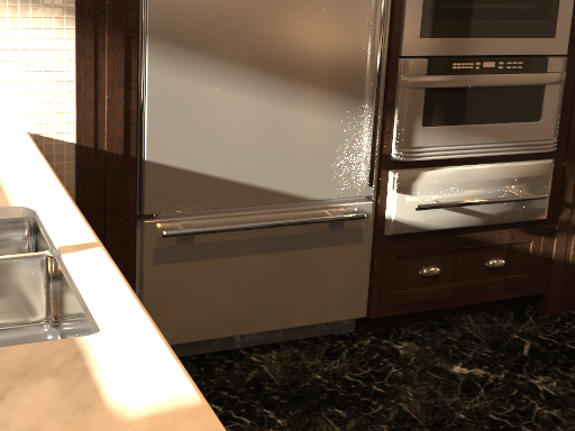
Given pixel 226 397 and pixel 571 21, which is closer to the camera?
pixel 226 397

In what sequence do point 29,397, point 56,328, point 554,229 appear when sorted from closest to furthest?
1. point 29,397
2. point 56,328
3. point 554,229

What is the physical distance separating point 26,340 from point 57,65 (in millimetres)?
1133

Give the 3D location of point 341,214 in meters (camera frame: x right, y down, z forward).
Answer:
(0.20, 0.00, 3.65)

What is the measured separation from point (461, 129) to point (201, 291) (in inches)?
45.2

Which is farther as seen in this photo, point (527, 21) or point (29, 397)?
point (527, 21)

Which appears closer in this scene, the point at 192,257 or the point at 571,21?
the point at 192,257

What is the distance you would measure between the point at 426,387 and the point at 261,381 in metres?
0.59

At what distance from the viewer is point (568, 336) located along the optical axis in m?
4.05

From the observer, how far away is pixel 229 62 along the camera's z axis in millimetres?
3332

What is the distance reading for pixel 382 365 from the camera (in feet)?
12.3

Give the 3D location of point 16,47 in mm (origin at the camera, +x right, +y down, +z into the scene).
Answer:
(-820, -512, 3060)

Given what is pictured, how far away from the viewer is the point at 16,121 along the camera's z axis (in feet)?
10.3

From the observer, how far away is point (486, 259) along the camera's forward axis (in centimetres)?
404

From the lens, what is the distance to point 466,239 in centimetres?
396

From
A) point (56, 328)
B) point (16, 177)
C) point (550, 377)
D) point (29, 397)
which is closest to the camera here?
point (29, 397)

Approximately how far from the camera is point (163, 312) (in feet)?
11.6

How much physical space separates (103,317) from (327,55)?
5.91 ft

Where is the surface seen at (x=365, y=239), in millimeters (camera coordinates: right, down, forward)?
(297, 91, 3768)

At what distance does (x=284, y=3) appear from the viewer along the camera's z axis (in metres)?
3.34

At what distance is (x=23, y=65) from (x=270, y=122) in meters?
0.85

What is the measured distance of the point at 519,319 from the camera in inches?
165

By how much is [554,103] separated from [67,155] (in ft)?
6.24
